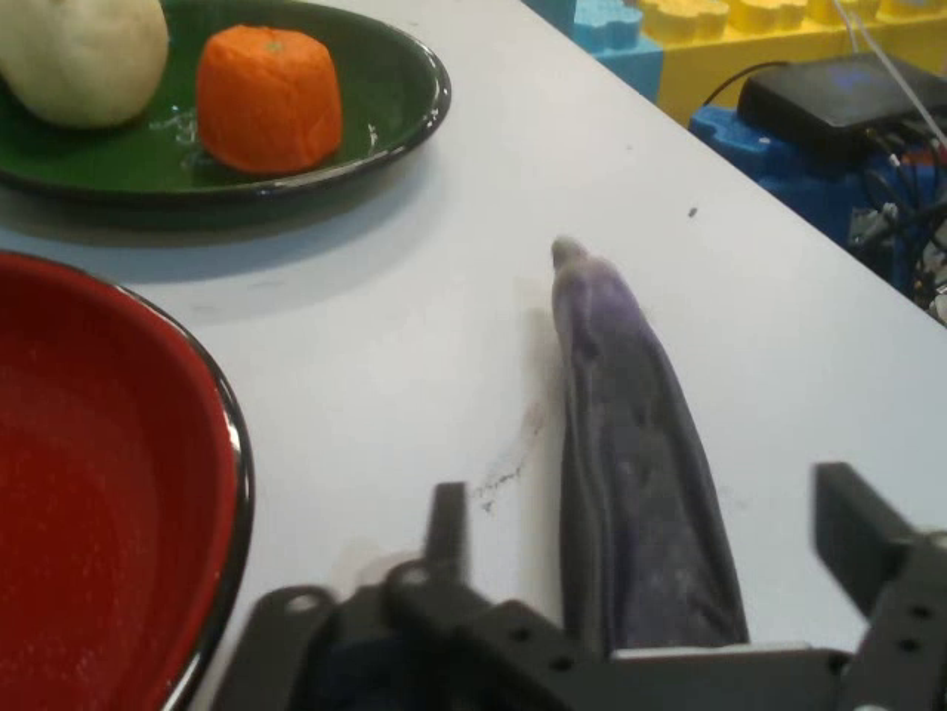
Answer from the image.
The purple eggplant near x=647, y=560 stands 2.7cm high.
